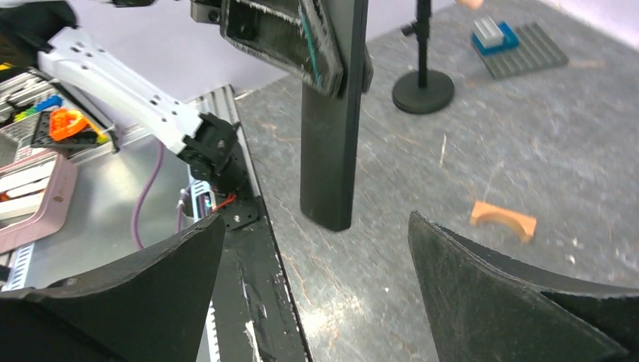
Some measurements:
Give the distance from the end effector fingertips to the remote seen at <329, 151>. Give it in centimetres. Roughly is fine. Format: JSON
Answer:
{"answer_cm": 4}
